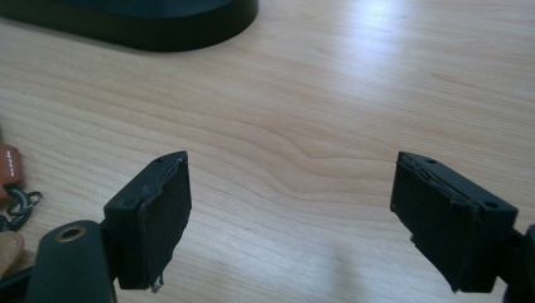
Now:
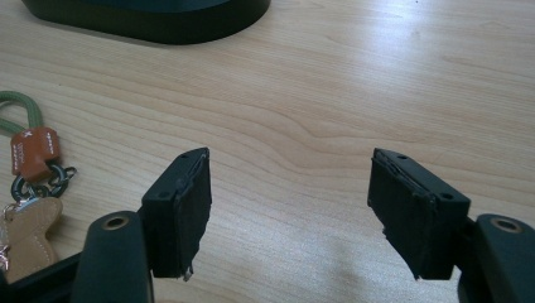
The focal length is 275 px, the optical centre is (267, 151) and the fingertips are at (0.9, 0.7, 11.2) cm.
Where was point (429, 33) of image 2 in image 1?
[418, 49]
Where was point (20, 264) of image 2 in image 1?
out of view
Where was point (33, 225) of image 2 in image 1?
out of view
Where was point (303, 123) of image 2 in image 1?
[297, 142]
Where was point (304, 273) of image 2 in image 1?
out of view
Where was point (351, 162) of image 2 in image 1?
[349, 185]
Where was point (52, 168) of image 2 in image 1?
[12, 193]
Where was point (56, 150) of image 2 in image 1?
[17, 172]
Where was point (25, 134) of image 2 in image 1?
out of view
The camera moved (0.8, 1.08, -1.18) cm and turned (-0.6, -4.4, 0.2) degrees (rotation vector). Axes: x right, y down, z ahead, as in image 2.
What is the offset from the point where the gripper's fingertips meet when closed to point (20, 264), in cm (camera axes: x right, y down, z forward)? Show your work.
Same point in image 1: out of view, so can't triangulate
Depth ≈ 13.0 cm
Right of the camera = (x - centre x) * depth / focal length = (20 - 267) * 13.0 / 275 = -11.7 cm
Down from the camera = (y - centre y) * depth / focal length = (264 - 151) * 13.0 / 275 = 5.3 cm
Offset = (right, down, depth) - fingertips = (-11.7, 5.3, 13.0) - (0.9, 0.7, 11.2) = (-12.6, 4.6, 1.8) cm
Between the fingers? no
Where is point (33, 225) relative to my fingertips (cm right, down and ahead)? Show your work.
Same point in image 1: out of view, so can't triangulate
Depth ≈ 13.8 cm
Right of the camera = (x - centre x) * depth / focal length = (33 - 267) * 13.8 / 275 = -11.7 cm
Down from the camera = (y - centre y) * depth / focal length = (225 - 151) * 13.8 / 275 = 3.7 cm
Offset = (right, down, depth) - fingertips = (-11.7, 3.7, 13.8) - (0.9, 0.7, 11.2) = (-12.6, 3.0, 2.6) cm
Between the fingers? no
